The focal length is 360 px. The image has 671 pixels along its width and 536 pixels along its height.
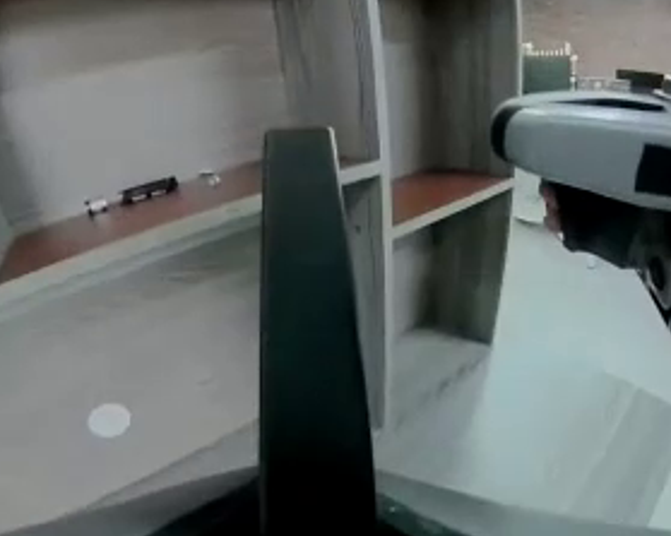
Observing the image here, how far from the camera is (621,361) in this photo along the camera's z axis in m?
1.495

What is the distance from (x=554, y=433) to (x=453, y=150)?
421 millimetres

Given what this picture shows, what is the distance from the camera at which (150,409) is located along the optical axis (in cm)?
38.1

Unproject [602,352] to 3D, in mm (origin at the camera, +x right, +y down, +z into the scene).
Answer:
(1325, 396, 1580)

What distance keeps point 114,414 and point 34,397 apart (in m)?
0.092

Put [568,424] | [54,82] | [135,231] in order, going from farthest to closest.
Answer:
[568,424]
[54,82]
[135,231]

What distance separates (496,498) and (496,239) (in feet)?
1.162

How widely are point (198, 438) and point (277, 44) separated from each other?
1.609 ft

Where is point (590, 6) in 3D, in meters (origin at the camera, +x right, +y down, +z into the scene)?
(3.518, -3.580, 3.909)

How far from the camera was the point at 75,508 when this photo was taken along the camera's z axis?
35.0 centimetres

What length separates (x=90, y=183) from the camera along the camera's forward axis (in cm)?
29.0

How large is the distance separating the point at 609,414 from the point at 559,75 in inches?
100.54

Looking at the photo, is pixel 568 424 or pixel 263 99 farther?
pixel 568 424

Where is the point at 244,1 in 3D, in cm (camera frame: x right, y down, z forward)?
(-8.7, -27.4, 32.0)

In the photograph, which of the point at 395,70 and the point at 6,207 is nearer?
the point at 6,207

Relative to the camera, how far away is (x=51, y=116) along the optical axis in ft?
0.824

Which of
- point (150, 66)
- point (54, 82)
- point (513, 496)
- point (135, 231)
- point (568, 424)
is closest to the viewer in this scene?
point (135, 231)

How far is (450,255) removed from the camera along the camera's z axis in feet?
1.944

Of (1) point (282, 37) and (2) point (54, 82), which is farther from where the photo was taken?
(1) point (282, 37)

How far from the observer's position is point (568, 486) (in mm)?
339

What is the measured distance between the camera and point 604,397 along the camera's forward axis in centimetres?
44.0

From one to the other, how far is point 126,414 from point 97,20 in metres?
0.412

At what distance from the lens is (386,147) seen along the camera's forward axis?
1.037 feet
